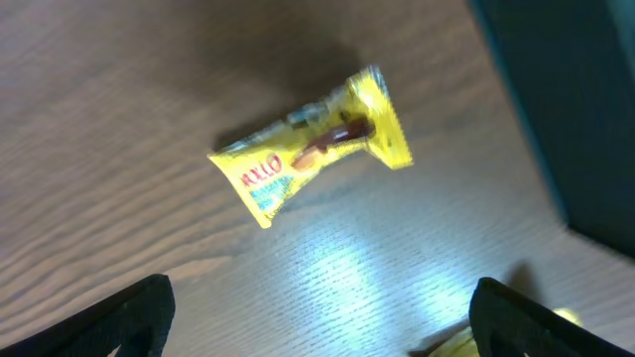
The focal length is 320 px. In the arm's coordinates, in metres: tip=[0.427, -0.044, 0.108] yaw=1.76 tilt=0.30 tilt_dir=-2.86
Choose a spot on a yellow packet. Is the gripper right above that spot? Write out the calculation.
Yellow packet: pixel (272, 162)
Where the gripper would land: (322, 203)
Offset right in the image ≈ -0.026 m
Offset up in the image ≈ 0.030 m
Image right, in the arm's axes = (cos(yaw), sin(yaw)) = (cos(1.76), sin(1.76)) = (-0.188, 0.982)
Image up, in the arm's axes = (-sin(yaw), cos(yaw)) = (-0.982, -0.188)
Move = offset right × image right + offset up × image up = -0.026 × (-0.188, 0.982) + 0.030 × (-0.982, -0.188) = (-0.025, -0.031) m
Target = tip + move = (0.427, -0.044) + (-0.025, -0.031) = (0.402, -0.075) m
Length of the move = √((-0.025)² + (-0.031)²) = 0.040 m
Lined up (within 0.02 m)? 0.040 ≥ 0.02, so no
